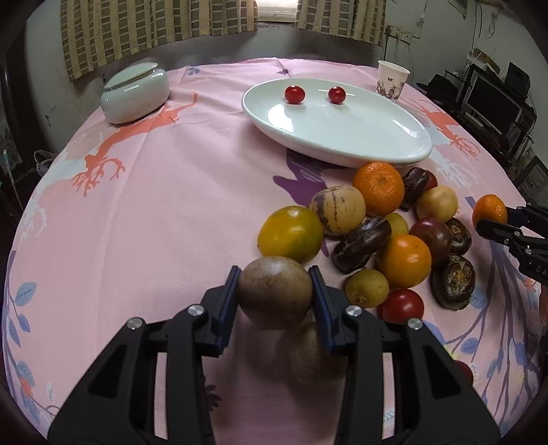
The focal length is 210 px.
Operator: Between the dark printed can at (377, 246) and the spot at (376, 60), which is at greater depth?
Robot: I can't spot any dark printed can.
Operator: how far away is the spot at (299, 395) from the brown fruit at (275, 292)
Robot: They're about 7.1 cm apart.
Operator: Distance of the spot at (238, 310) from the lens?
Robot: Close to 12.3 cm.
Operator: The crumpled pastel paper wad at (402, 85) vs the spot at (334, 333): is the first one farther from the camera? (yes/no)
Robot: There isn't a crumpled pastel paper wad in this view.
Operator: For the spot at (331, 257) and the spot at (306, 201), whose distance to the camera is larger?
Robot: The spot at (306, 201) is further.
